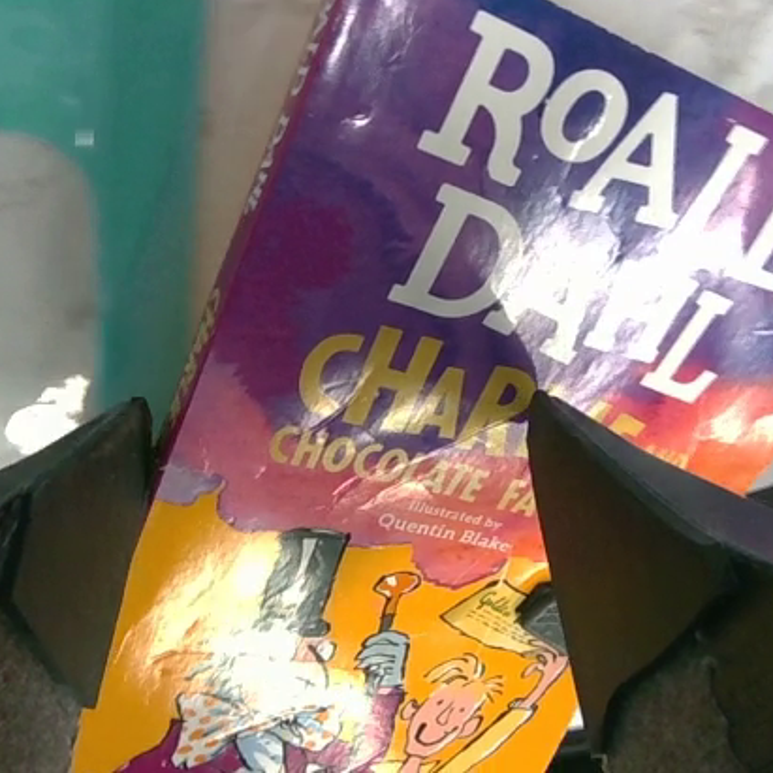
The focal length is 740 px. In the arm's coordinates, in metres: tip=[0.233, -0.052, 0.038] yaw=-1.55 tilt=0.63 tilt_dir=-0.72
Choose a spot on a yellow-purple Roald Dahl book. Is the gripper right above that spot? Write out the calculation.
Yellow-purple Roald Dahl book: pixel (504, 204)
Spot straight below the gripper: (337, 417)
Gap right in the picture: about 0.026 m
Gap up in the picture: about 0.044 m
Picture right, in the arm's axes = (cos(yaw), sin(yaw)) = (cos(-1.55), sin(-1.55)) = (0.021, -1.000)
Picture up, in the arm's axes = (-sin(yaw), cos(yaw)) = (1.000, 0.021)
Move = gap right * picture right + gap up * picture up = 0.026 * (0.021, -1.000) + 0.044 * (1.000, 0.021) = (0.045, -0.025) m
Goal = tip + move = (0.233, -0.052) + (0.045, -0.025) = (0.278, -0.077) m
Length of the move = sqrt(0.045^2 + (-0.025)^2) = 0.051 m
Lined up (within 0.02 m)? 0.051 >= 0.02, so no
